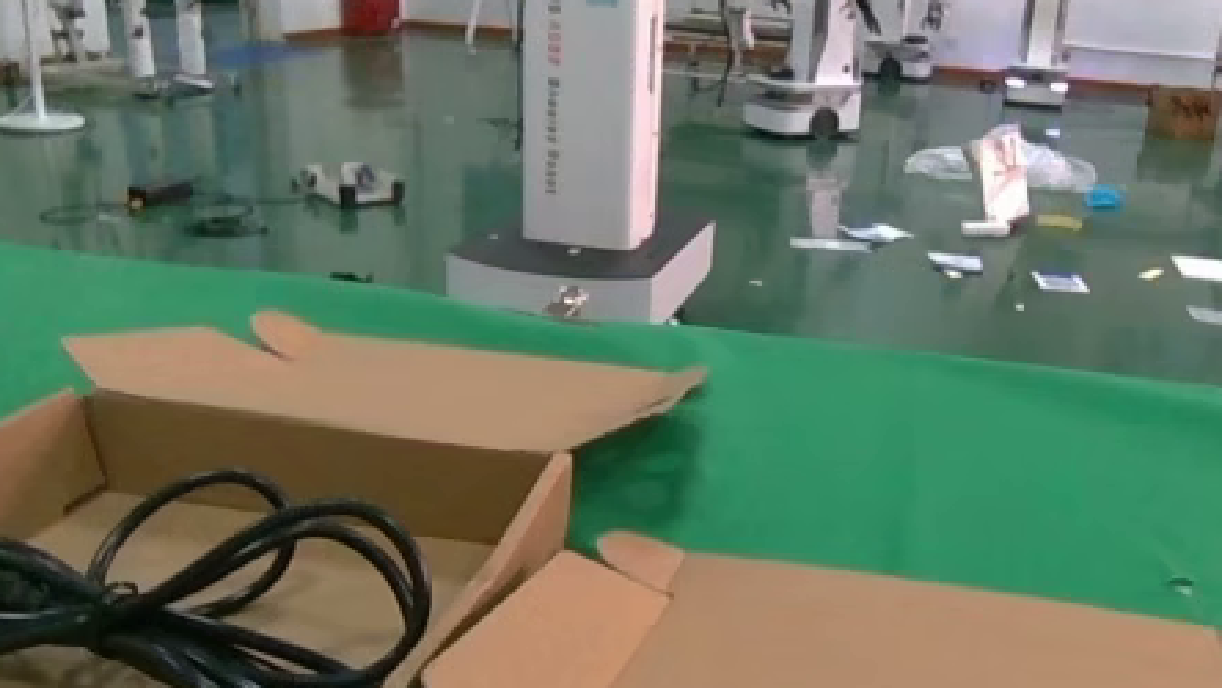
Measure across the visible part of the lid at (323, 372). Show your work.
Real size ≈ 31.1 cm
Opposite edges: (70, 338), (648, 416)
Size in the image = √((648 - 70)² + (416 - 338)²) = 583 px
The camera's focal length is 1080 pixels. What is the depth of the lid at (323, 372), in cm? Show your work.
Depth = focal length × real size / size in the image = 1080 × 31.1 / 583 = 57.6 cm
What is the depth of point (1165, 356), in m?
3.06
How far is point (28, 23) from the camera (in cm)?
476.9
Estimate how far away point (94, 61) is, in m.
5.51
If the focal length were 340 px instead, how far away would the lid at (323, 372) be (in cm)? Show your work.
Depth = focal length × real size / size in the image = 340 × 31.1 / 583 = 18.1 cm
